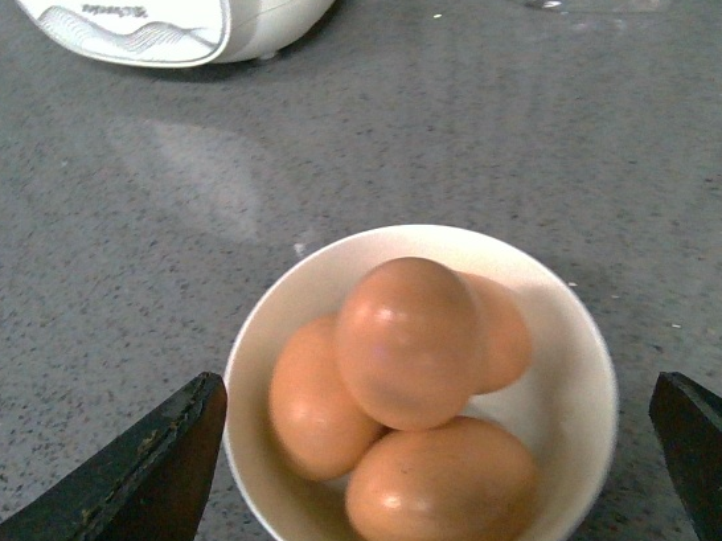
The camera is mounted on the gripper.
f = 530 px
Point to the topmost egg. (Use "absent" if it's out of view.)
(407, 341)
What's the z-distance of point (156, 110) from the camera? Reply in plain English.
From where the picture was taken, point (156, 110) is about 338 mm away.
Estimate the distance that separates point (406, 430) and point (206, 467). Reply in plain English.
The vector from point (406, 430) to point (206, 467) has a length of 66 mm.
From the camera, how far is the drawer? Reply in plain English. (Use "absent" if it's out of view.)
absent
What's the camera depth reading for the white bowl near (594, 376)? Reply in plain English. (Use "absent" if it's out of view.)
The white bowl near (594, 376) sits 153 mm from the camera.
